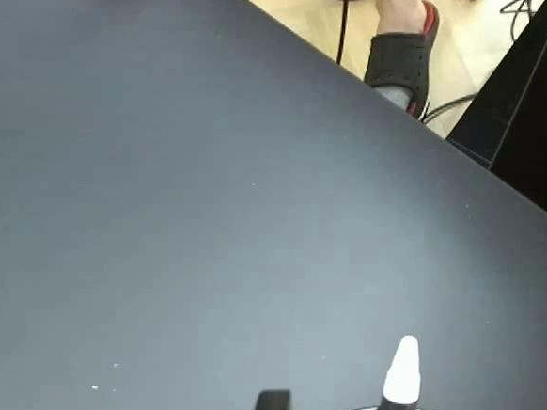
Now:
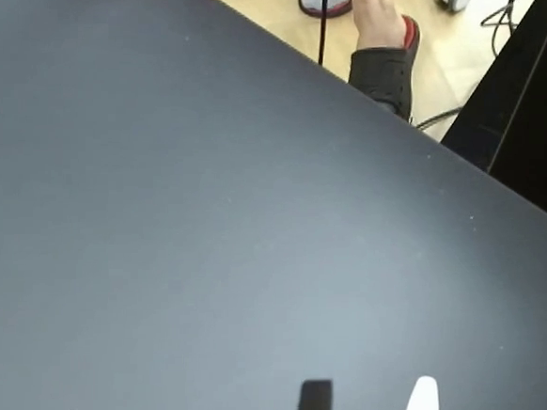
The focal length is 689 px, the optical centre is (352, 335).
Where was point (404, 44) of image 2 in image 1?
[423, 30]
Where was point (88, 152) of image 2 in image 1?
[130, 138]
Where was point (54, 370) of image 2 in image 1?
[99, 328]
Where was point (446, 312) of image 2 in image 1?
[440, 289]
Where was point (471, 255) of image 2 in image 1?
[465, 240]
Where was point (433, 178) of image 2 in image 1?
[436, 169]
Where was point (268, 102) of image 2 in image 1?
[289, 96]
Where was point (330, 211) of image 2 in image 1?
[341, 196]
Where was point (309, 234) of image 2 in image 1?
[322, 217]
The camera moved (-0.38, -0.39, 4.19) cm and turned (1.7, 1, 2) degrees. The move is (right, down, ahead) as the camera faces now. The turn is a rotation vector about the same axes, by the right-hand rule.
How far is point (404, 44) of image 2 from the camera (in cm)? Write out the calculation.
Match in image 1: (423, 30)
Lens distortion: small
Corrected for the turn = (423, 30) rotated by (-1.7, -1, -2) degrees = (400, 53)
Shift in y = 53 - 44 = 9 px, too small to triangulate
Depth by eye ≈ 111.1 cm
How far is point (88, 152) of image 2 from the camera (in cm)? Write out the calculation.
Match in image 1: (130, 138)
Lens distortion: small
Corrected for the turn = (130, 138) rotated by (-1.7, -1, -2) degrees = (112, 167)
Shift in x = 112 - 88 = 24 px
Pixels from centre = 112 - 352 = -240 px
Depth = (focal length * move right - pixels from centre * move ahead) / shift = (689 * (-0.38) - (-240) * 4.19) / 24 = (-261.82 - (-1005.6)) / 24 = 743.78 / 24 = 31.0 cm
